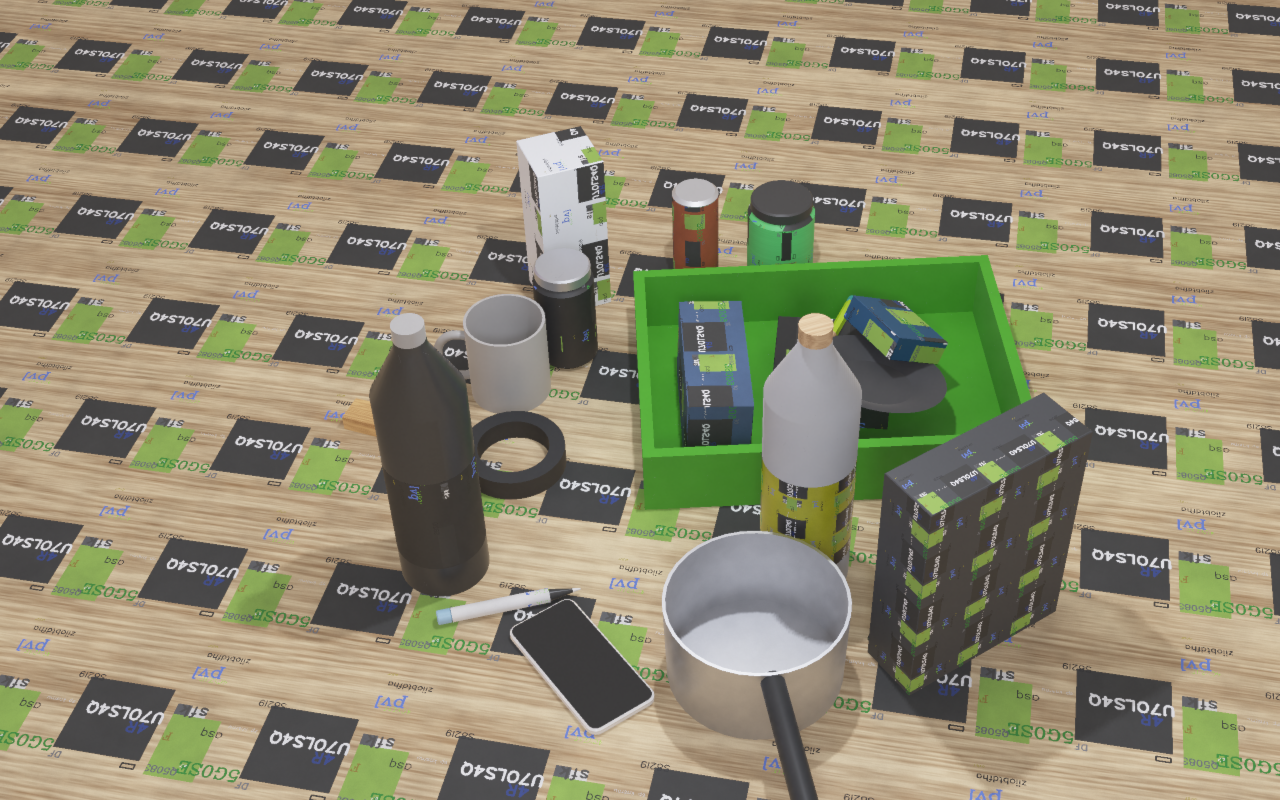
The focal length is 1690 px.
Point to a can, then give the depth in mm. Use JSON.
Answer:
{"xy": [695, 224], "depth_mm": 1912}

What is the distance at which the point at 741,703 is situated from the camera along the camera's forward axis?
1.482 metres

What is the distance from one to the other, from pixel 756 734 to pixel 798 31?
1234 millimetres

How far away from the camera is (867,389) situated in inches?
69.36

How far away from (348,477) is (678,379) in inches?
14.60

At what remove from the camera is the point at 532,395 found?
1.836 m

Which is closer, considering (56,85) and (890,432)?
(890,432)

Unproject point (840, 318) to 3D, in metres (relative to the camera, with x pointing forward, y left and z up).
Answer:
(1.864, -0.221, 0.090)

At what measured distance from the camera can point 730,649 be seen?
5.214 feet

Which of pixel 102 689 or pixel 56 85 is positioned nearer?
pixel 102 689

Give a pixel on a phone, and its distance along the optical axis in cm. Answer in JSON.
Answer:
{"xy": [582, 666], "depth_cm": 157.5}

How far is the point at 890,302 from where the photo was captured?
6.035 ft

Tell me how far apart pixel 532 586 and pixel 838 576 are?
0.312 metres

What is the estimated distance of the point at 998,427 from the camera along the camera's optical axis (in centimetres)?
146.2

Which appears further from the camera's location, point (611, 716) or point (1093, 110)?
point (1093, 110)

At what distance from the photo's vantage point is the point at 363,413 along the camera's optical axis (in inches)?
71.90

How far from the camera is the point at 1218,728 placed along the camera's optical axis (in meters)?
1.511

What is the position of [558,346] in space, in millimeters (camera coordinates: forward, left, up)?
(1867, 90, 59)

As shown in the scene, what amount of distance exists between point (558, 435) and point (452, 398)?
0.947 ft
